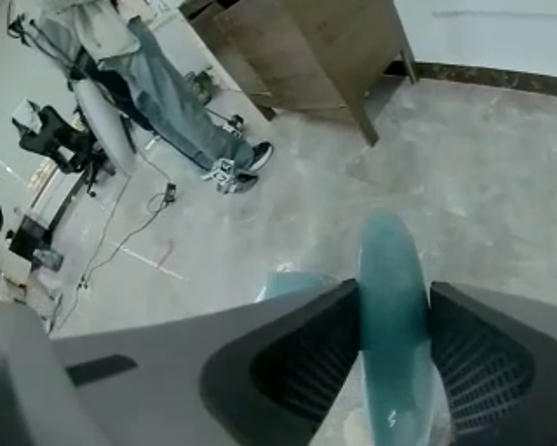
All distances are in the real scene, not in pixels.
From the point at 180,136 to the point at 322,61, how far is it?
0.857 metres

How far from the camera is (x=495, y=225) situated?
567 millimetres

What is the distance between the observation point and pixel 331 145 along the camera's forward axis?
3.737 ft

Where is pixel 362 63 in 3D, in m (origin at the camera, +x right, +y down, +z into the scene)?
(0.269, -0.575, 0.807)

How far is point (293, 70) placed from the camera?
2.805 feet

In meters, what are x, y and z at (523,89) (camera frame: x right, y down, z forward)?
(0.920, -0.507, 0.626)

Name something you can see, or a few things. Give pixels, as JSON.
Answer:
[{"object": "teal grip", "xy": [390, 263]}]

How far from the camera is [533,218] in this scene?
0.495m

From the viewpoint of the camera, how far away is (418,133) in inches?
34.40

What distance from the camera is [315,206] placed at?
40.24 inches

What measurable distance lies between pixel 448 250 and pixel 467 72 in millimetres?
796

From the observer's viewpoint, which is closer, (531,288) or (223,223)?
(531,288)

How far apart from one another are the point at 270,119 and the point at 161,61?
0.742m

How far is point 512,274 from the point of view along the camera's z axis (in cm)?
49.4

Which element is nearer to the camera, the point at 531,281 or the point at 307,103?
the point at 531,281

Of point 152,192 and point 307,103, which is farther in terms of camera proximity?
point 152,192

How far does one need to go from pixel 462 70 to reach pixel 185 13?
4.324ft

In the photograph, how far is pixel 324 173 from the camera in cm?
108.0
